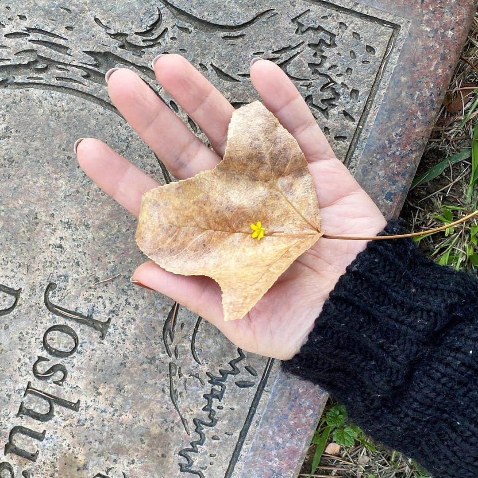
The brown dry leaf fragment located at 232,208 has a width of 88 millimeters.
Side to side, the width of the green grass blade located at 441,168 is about 6 millimeters.
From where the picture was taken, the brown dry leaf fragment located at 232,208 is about 373 millimeters away.
